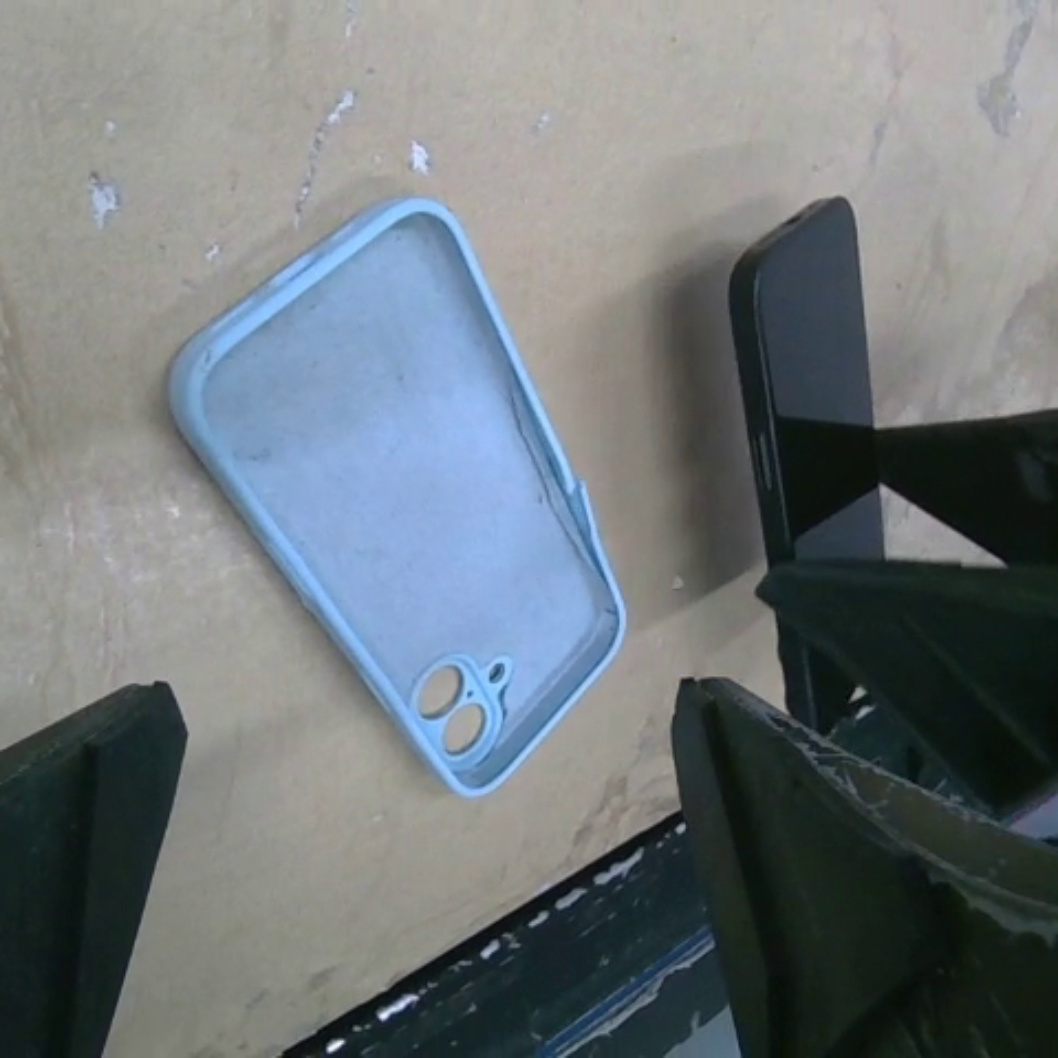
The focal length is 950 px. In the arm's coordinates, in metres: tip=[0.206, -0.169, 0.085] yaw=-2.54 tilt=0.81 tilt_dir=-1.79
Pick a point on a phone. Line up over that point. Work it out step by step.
Phone: pixel (816, 375)
Where the gripper would land: (221, 563)
Error right in the image ≈ 0.146 m
Error up in the image ≈ 0.034 m
Image right, in the arm's axes = (cos(yaw), sin(yaw)) = (cos(-2.54), sin(-2.54)) = (-0.824, -0.566)
Image up, in the arm's axes = (-sin(yaw), cos(yaw)) = (0.566, -0.824)
Move = error right × image right + error up × image up = 0.146 × (-0.824, -0.566) + 0.034 × (0.566, -0.824) = (-0.101, -0.111) m
Target = tip + move = (0.206, -0.169) + (-0.101, -0.111) = (0.105, -0.280) m
Length of the move = √((-0.101)² + (-0.111)²) = 0.150 m
Lined up before the move (within 0.02 m)? 0.150 ≥ 0.02, so no
